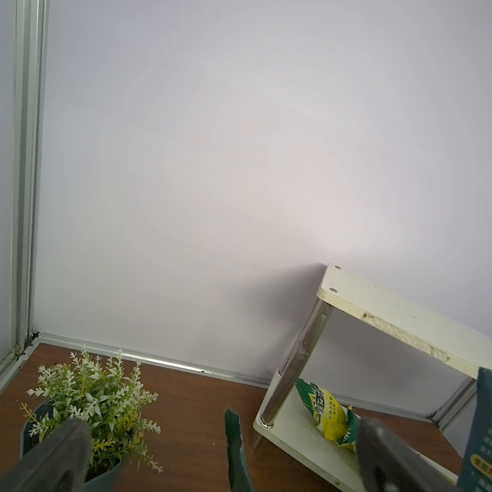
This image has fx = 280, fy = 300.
<question>Along the approach direction, how far is the small potted plant at column 91, row 392 past the fingertips? Round it. Spell it out.</question>
<answer>seven inches</answer>
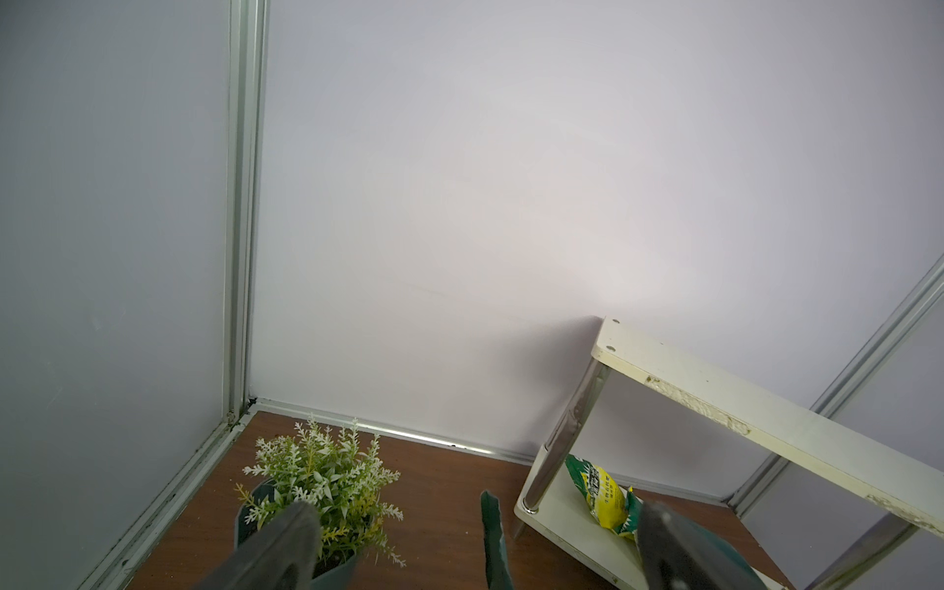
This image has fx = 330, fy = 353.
<question>Along the approach direction, how far is the small potted plant at column 316, row 468 past the fingertips? Round it. Spell it out.</question>
<answer>seven inches</answer>
